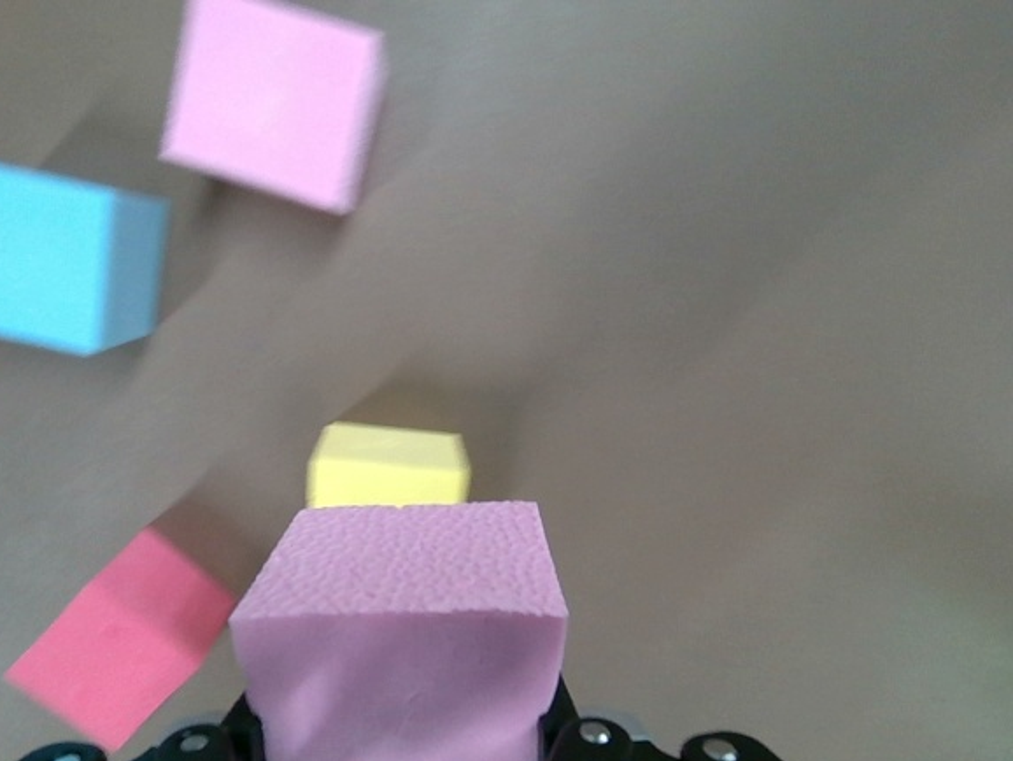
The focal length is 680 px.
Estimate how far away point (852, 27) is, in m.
0.30
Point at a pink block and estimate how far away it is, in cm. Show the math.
Pixel: (400, 632)
Opposite edges: (246, 672), (558, 672)
Apparent span = 558 - 246 = 312 px
Real span ≈ 5.6 cm
Distance from the camera = focal length · real span / apparent span = 680 · 5.6 / 312 = 12.2 cm
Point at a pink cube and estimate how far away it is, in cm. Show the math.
Pixel: (139, 630)
Opposite edges: (76, 598), (174, 688)
Apparent span = √((174 - 76)² + (688 - 598)²) = 133 px
Real span ≈ 5.7 cm
Distance from the camera = focal length · real span / apparent span = 680 · 5.7 / 133 = 29.1 cm
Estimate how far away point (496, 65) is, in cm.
29.4
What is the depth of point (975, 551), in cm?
36.8
